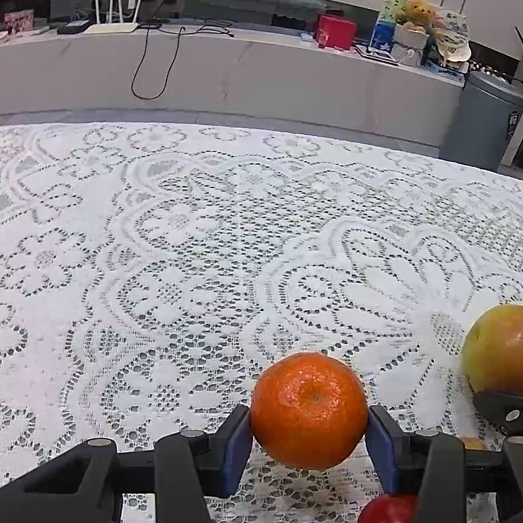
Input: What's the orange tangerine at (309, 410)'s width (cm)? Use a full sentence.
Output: The orange tangerine at (309, 410) has a width of 3.9 centimetres.
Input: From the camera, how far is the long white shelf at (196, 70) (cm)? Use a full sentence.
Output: The camera sees the long white shelf at (196, 70) at a depth of 131.6 centimetres.
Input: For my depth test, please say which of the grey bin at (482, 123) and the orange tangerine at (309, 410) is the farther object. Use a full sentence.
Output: Of the grey bin at (482, 123) and the orange tangerine at (309, 410), the one farther from the camera is the grey bin.
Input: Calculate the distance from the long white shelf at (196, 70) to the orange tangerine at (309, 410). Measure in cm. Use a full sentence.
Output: The distance from the long white shelf at (196, 70) to the orange tangerine at (309, 410) is 155.5 centimetres.
